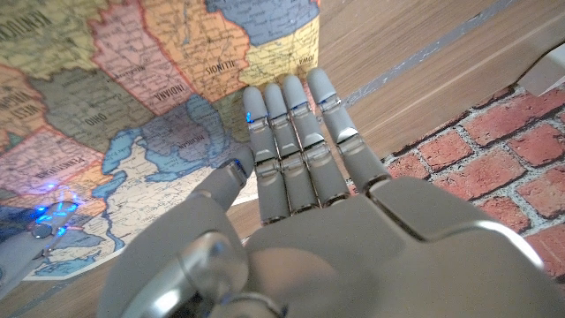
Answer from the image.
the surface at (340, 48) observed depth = 158 mm
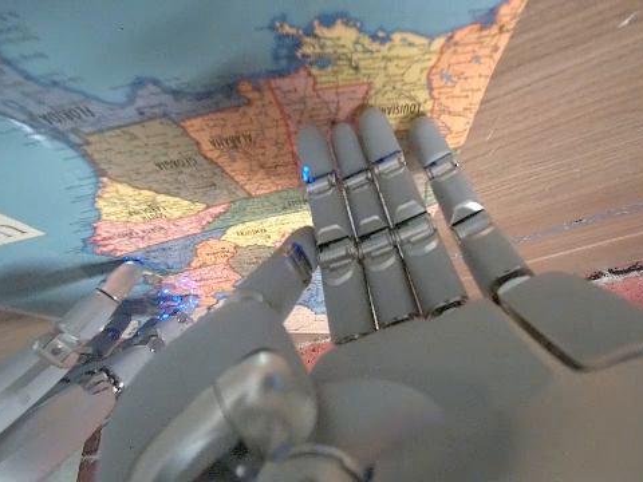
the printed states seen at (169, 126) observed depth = 141 mm
